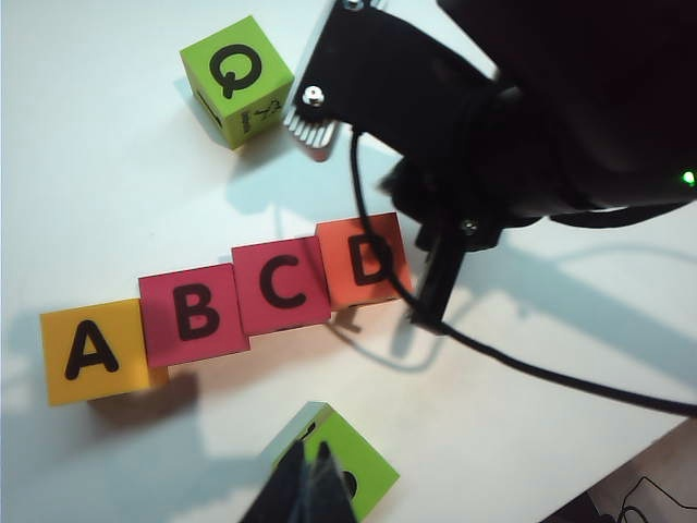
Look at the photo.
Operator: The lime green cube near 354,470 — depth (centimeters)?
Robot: Roughly 27.3 cm.
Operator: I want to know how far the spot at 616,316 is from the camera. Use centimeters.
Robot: Roughly 36.7 cm.
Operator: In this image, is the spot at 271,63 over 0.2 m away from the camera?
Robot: Yes.
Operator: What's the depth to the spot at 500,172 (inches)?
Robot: Roughly 7.9 in.
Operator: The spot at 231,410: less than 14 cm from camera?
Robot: No.
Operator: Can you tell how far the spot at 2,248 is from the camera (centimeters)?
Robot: Roughly 31.5 cm.
